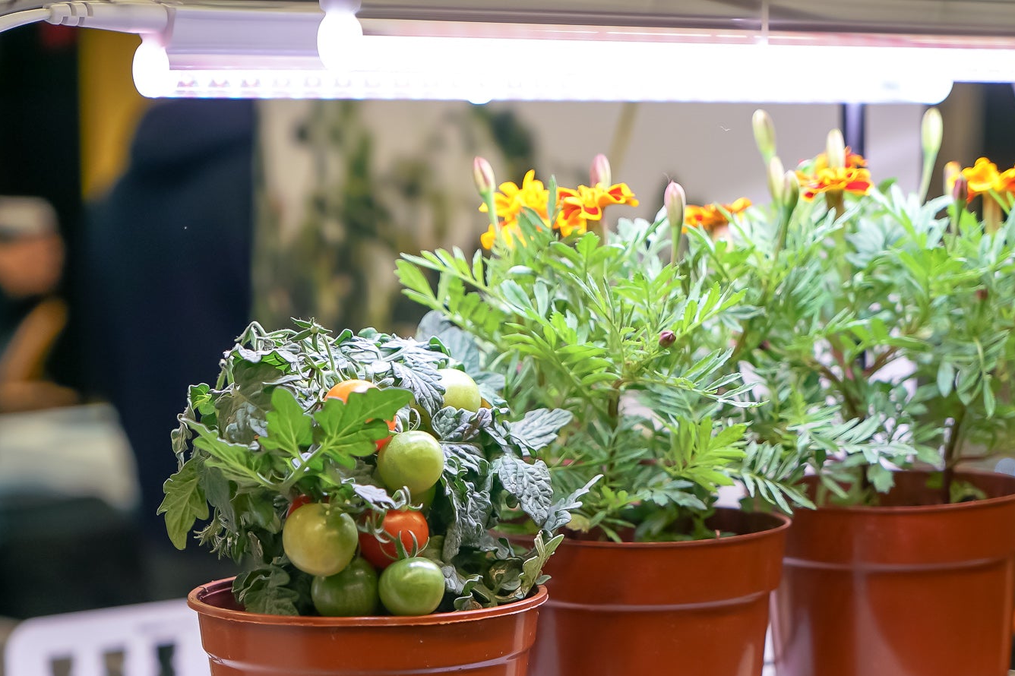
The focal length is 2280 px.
Query: Does the marigold plant at (x=909, y=311) appear closer to the camera than the surface at (x=354, y=348) in this picture? Return a boolean.
Result: false
Query: Estimate depth: the grow light tube at (x=478, y=77).
Result: about 1067 millimetres
Query: How far is it from the marigold plant at (x=909, y=311) over to the grow light tube at (x=478, y=77)?
Result: about 260 millimetres
